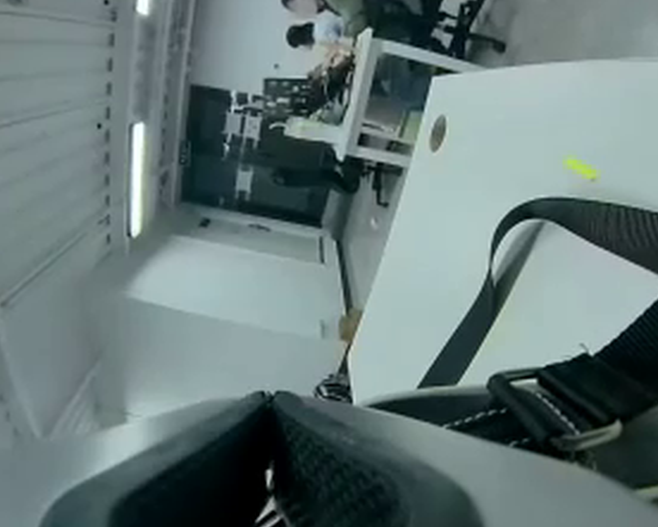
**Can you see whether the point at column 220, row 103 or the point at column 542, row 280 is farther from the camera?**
The point at column 220, row 103.

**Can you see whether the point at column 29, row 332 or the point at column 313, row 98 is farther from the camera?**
The point at column 29, row 332.

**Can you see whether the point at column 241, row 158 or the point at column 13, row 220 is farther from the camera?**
The point at column 241, row 158.

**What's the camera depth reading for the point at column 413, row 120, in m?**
2.36 m.

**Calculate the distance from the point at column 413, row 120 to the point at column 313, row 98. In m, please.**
1.01 m.

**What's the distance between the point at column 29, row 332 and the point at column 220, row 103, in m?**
3.42 m.

